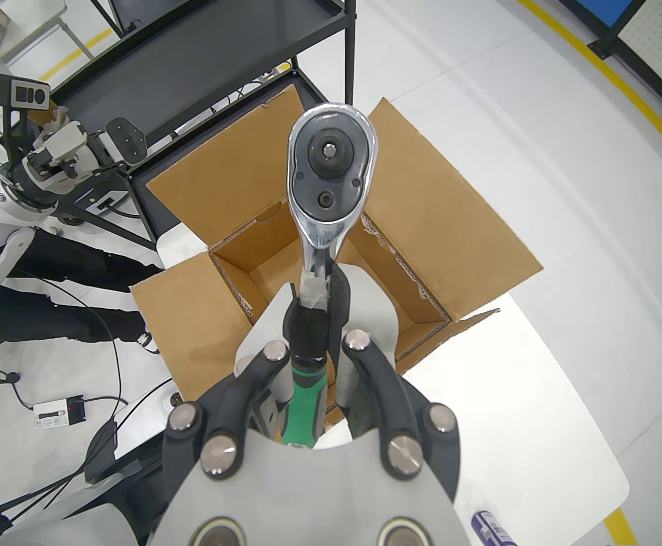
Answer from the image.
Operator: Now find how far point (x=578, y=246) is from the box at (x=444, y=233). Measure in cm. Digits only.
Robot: 126
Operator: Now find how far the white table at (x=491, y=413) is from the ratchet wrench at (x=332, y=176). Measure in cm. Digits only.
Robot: 56
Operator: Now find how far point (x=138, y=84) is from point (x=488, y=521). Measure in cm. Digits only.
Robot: 116
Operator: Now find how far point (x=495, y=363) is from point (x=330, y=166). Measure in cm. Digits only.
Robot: 54
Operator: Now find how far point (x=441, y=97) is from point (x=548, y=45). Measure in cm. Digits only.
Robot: 94
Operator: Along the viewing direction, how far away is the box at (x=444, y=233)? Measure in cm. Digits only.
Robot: 33
